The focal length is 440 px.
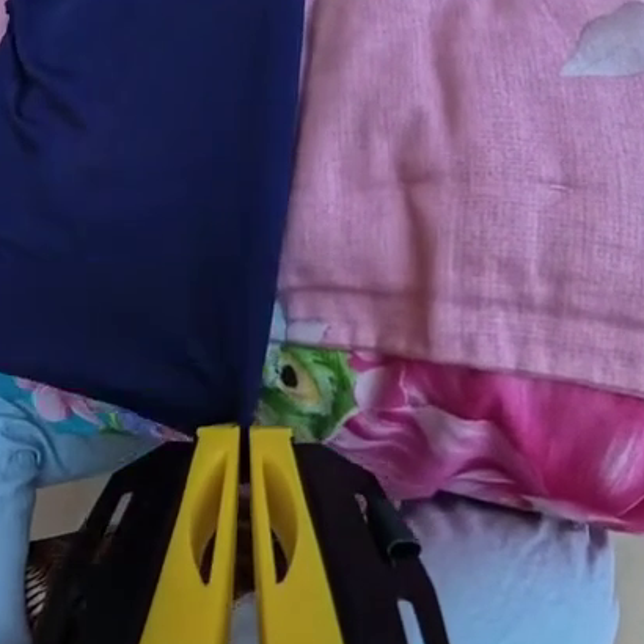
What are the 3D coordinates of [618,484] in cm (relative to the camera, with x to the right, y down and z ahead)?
(11.6, 5.3, 14.4)

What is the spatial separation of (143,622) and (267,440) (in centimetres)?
5.8

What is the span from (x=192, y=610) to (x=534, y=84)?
183 mm

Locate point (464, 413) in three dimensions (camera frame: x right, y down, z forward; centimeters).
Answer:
(5.5, 3.2, 16.3)

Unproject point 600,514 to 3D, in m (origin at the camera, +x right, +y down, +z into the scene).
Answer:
(0.121, 0.071, 0.157)

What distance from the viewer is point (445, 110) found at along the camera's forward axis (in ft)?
0.503

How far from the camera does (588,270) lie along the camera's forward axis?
134 mm

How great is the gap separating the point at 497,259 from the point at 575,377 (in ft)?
0.154

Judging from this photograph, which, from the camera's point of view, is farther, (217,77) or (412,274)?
(217,77)

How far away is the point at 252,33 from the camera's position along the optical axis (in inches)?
7.99

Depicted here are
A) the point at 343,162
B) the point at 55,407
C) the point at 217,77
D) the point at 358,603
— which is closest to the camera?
the point at 358,603

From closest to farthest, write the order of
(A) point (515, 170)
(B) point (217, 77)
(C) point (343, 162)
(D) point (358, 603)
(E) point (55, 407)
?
(D) point (358, 603) < (A) point (515, 170) < (C) point (343, 162) < (B) point (217, 77) < (E) point (55, 407)

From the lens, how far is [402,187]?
0.529 feet

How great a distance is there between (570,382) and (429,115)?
10.4 cm

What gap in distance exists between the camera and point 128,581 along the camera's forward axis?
6.2cm

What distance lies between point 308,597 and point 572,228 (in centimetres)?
13.4

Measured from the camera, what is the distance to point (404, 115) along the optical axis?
0.161 metres

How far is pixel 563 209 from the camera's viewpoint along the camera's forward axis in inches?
5.38

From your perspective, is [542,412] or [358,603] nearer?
[358,603]

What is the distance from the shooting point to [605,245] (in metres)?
0.131

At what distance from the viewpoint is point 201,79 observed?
212mm

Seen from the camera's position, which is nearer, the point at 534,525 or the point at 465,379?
the point at 465,379

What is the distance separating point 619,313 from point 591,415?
3.7 centimetres
